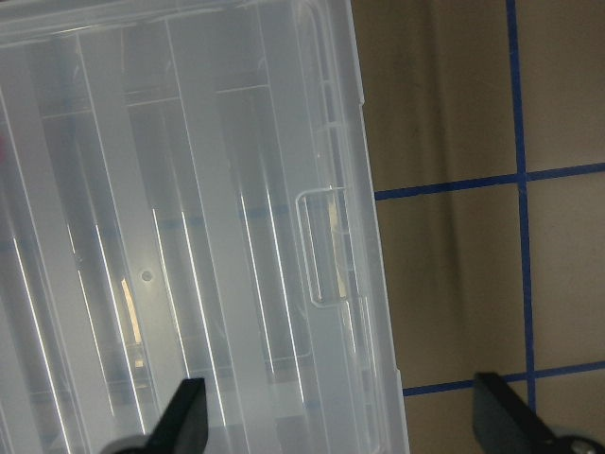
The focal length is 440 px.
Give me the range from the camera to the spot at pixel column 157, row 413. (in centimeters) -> 45.7 centimeters.
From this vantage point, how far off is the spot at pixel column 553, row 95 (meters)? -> Looks like 0.471 meters.
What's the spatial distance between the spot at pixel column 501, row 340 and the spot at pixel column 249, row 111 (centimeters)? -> It's about 38.6 centimeters.
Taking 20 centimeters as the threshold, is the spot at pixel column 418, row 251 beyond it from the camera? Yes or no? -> yes
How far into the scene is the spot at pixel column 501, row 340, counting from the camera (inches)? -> About 20.3 inches from the camera.
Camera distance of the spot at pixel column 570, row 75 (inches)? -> About 18.4 inches.
